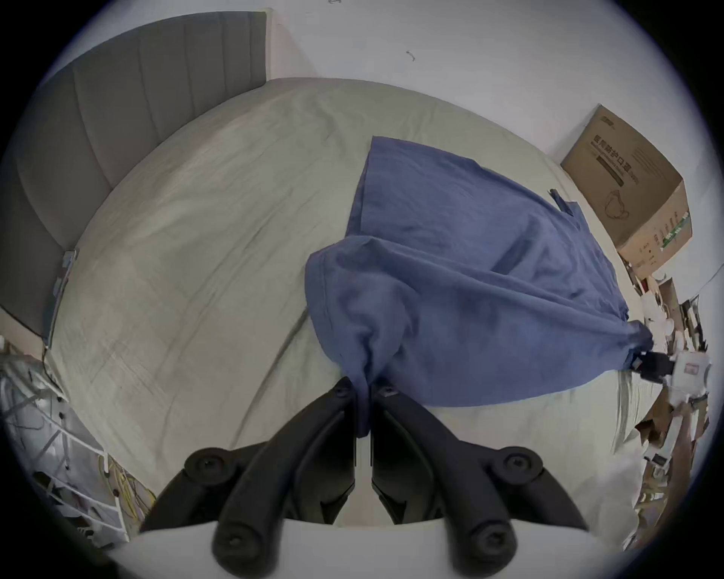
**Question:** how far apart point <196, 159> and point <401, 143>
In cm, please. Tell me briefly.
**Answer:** Point <196, 159> and point <401, 143> are 32.7 cm apart.

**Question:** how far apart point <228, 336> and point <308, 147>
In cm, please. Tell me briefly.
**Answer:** Point <228, 336> and point <308, 147> are 26.4 cm apart.

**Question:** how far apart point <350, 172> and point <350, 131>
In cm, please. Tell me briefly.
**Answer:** Point <350, 172> and point <350, 131> are 13.9 cm apart.

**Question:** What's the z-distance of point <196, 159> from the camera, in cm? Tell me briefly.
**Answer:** Point <196, 159> has a depth from the camera of 22.6 cm.

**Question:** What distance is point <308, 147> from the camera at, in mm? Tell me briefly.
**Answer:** From where the picture was taken, point <308, 147> is about 253 mm away.

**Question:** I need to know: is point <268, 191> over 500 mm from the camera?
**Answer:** no

